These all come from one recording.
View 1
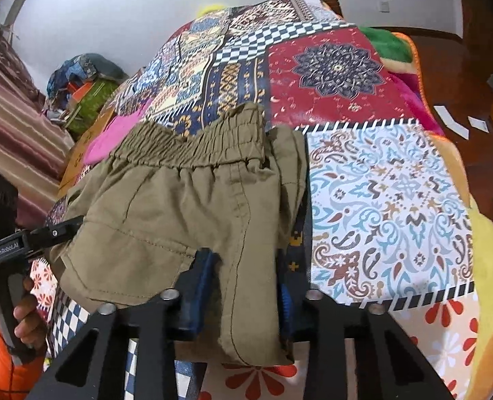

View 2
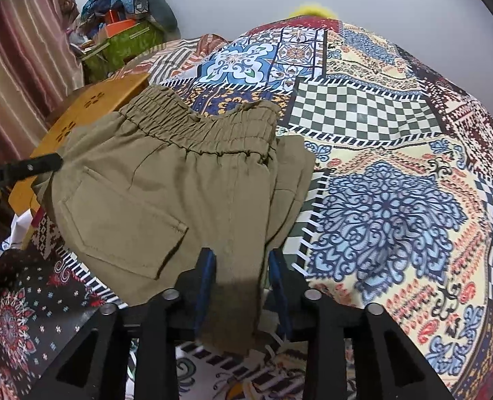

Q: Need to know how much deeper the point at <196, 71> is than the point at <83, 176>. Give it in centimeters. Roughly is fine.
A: 19 cm
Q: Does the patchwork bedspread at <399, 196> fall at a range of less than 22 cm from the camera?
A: yes
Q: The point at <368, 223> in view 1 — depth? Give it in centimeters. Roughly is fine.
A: 12 cm
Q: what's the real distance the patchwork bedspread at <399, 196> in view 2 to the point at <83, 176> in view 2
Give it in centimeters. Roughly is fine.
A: 27 cm
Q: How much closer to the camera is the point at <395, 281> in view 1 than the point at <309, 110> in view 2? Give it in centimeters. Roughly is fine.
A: 17 cm
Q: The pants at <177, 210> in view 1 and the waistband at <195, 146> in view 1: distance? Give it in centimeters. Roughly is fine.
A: 7 cm
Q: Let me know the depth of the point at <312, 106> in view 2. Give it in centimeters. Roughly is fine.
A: 27 cm
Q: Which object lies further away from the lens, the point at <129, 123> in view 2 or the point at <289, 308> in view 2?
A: the point at <129, 123> in view 2
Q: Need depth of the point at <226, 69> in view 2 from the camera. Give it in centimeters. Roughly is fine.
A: 32 cm
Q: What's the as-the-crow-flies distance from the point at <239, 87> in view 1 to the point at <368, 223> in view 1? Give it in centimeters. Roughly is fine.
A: 22 cm
